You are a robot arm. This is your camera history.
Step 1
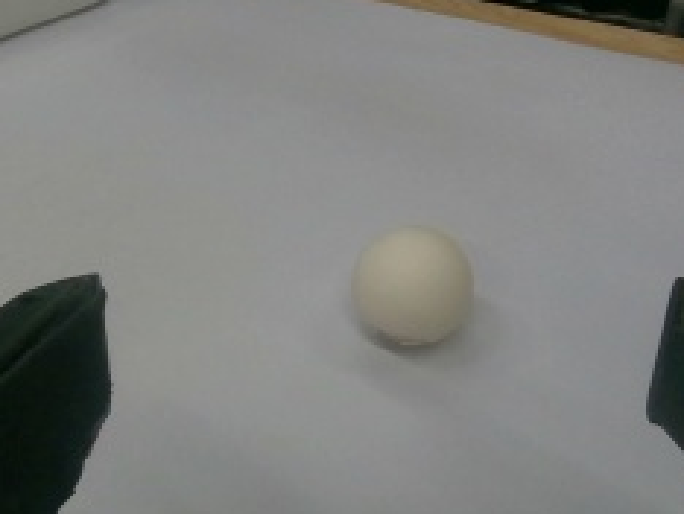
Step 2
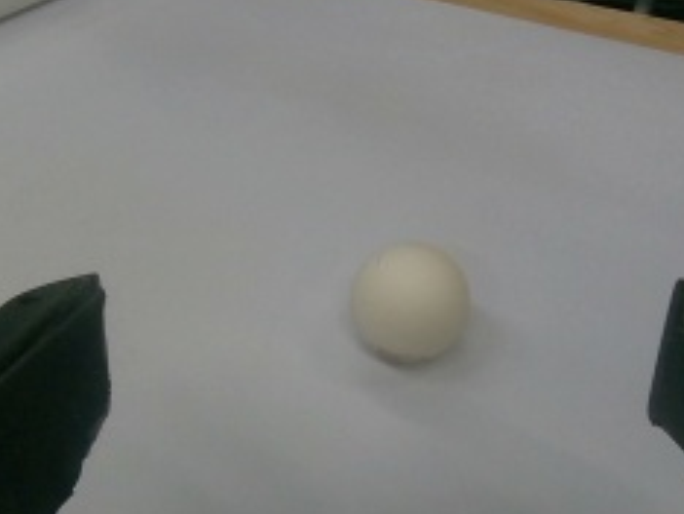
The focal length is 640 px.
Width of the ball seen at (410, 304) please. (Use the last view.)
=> Roughly 39 millimeters.
